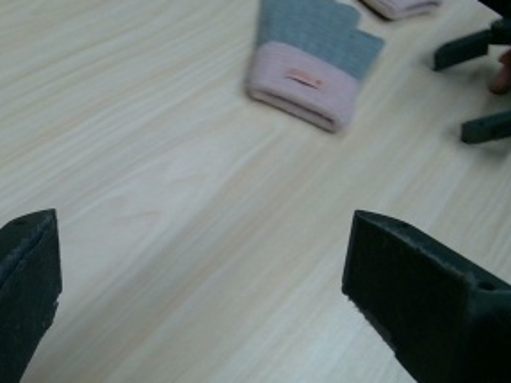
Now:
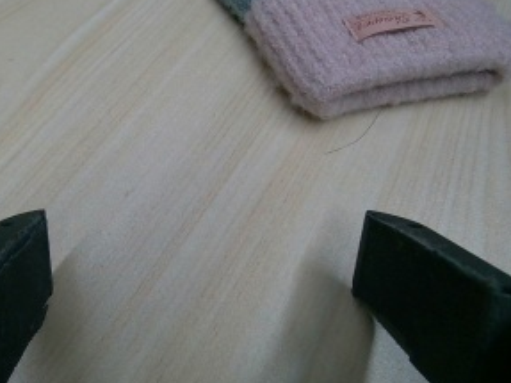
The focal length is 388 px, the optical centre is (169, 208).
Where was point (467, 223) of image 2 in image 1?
hidden
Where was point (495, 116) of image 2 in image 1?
hidden
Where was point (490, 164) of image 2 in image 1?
hidden
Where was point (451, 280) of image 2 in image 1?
on the gripper
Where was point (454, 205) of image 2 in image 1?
hidden
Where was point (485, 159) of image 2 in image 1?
hidden
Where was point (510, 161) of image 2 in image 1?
hidden
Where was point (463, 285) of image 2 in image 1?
on the gripper
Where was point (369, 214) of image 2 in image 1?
on the gripper
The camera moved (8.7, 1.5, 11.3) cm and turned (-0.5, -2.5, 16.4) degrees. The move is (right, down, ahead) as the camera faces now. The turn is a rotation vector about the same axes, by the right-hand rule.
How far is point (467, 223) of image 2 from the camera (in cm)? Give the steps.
In image 1: hidden, so can't triangulate
Estimated depth ≈ 11.3 cm
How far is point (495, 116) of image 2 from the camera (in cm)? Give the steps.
In image 1: hidden, so can't triangulate
Estimated depth ≈ 13.2 cm
